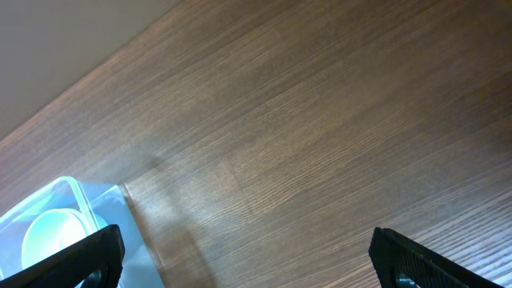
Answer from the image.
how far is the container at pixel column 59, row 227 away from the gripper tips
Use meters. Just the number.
0.422
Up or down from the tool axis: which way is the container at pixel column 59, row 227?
down
